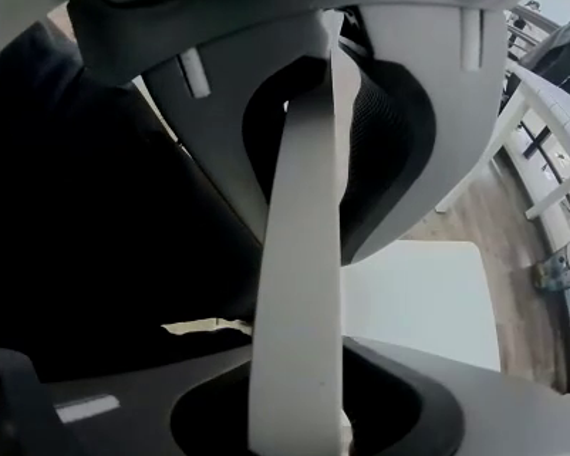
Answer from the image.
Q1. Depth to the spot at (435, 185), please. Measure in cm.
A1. Approx. 7.5 cm.

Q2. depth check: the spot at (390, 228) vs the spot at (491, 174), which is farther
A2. The spot at (491, 174).

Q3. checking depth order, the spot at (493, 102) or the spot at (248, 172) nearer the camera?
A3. The spot at (493, 102).

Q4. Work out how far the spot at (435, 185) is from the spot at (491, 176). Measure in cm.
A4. Approx. 153.0 cm.

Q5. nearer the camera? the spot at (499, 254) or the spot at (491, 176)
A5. The spot at (499, 254).

